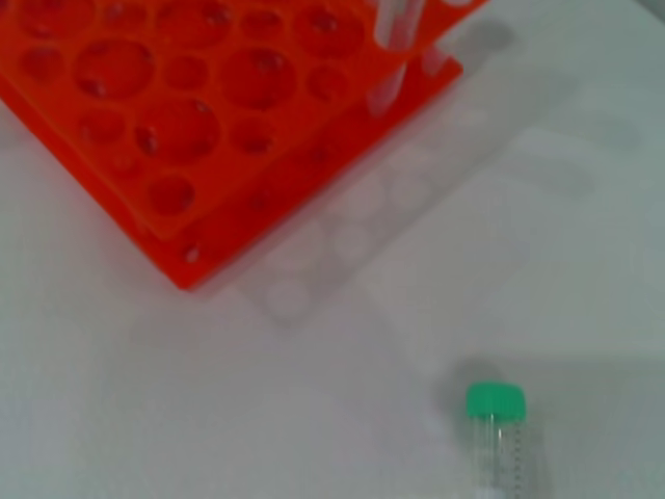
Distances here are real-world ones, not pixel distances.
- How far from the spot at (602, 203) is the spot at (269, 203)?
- Approx. 14.0 centimeters
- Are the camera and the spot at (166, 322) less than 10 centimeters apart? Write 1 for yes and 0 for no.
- 0
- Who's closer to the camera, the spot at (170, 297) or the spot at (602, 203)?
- The spot at (170, 297)
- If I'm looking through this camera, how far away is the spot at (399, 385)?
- Approx. 22.7 centimeters
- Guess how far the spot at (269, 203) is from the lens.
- Approx. 24.4 centimeters
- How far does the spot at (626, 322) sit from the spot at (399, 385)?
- Approx. 9.4 centimeters
